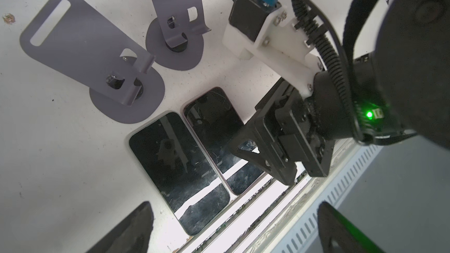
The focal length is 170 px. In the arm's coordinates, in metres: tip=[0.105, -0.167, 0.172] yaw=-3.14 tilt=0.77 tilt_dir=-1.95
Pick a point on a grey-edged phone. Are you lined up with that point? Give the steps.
Grey-edged phone: at (178, 170)
Where the gripper would land if it went straight down: (187, 174)
Gap right in the picture: about -0.012 m
Gap up in the picture: about 0.005 m
Picture right, in the arm's axes = (cos(yaw), sin(yaw)) = (cos(-3.14), sin(-3.14)) = (-1.000, -0.002)
Picture up, in the arm's axes = (-sin(yaw), cos(yaw)) = (0.002, -1.000)
Move = gap right * picture right + gap up * picture up = -0.012 * (-1.000, -0.002) + 0.005 * (0.002, -1.000) = (0.012, -0.005) m
New position = tip + move = (0.105, -0.167) + (0.012, -0.005) = (0.117, -0.172) m
Distance to move = sqrt(0.012^2 + (-0.005)^2) = 0.013 m
Lined up (within 0.02 m)? 0.013 < 0.02, so yes
